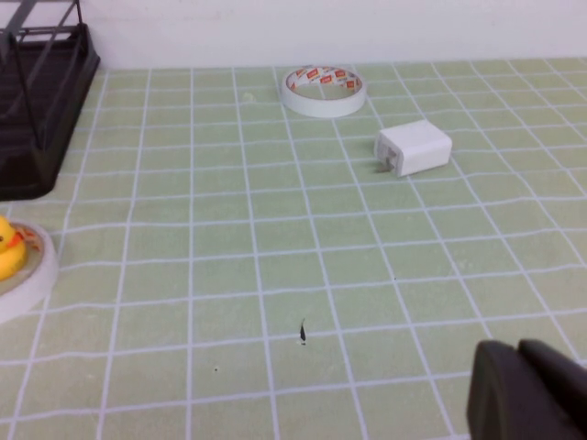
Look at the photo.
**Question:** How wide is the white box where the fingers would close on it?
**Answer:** 47 mm

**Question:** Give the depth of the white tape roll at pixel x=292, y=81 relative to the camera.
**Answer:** 622 mm

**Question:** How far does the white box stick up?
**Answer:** 28 mm

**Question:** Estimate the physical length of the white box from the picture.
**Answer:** 67 mm

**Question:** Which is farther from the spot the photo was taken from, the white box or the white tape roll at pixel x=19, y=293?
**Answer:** The white box

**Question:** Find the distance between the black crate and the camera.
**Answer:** 586 mm

